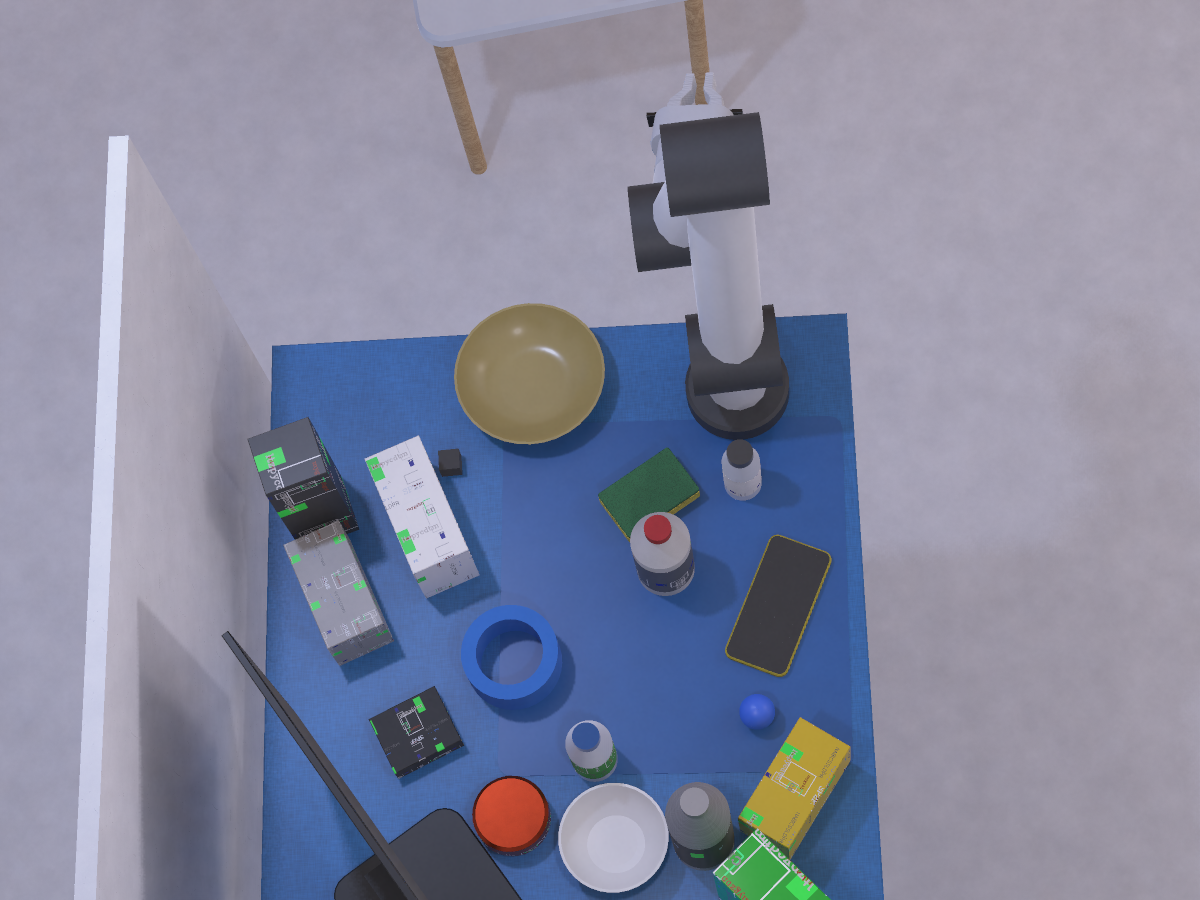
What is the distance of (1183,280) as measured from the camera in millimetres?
3981

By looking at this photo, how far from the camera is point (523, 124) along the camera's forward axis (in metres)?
4.174

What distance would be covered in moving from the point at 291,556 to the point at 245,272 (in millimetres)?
1343

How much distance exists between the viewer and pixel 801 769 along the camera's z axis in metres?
2.738

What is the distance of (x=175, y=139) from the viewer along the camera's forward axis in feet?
13.848

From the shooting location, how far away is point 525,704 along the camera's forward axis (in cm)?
284.7

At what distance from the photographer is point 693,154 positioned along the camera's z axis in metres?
2.477

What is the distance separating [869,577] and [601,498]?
3.426 feet

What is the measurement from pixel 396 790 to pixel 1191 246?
1786mm

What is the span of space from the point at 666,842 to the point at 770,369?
53.3 cm

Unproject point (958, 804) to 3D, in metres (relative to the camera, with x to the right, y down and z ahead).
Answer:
(0.529, 0.524, 3.732)

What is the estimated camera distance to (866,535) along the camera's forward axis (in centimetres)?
388.4

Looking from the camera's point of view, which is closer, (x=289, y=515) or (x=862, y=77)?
(x=289, y=515)

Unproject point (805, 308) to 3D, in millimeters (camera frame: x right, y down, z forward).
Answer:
(327, -225, 4020)

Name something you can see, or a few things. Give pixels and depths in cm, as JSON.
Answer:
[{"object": "phone", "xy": [778, 605], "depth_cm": 286.8}, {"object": "block", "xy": [450, 462], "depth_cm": 294.5}]

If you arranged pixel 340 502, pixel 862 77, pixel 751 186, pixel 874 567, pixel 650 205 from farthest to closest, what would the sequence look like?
pixel 862 77, pixel 874 567, pixel 340 502, pixel 650 205, pixel 751 186

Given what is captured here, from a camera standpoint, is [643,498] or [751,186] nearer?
[751,186]

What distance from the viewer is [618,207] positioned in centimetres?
410.8
